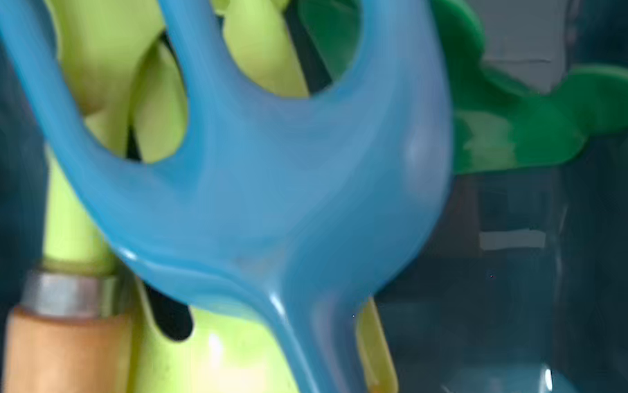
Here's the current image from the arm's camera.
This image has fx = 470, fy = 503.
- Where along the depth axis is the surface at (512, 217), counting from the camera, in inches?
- About 4.4 in from the camera.
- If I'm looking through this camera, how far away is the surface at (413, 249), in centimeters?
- It's about 8.1 cm away.
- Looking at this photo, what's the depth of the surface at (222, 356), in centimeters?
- Estimated at 10.5 cm.
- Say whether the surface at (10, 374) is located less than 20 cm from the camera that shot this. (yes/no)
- Yes.
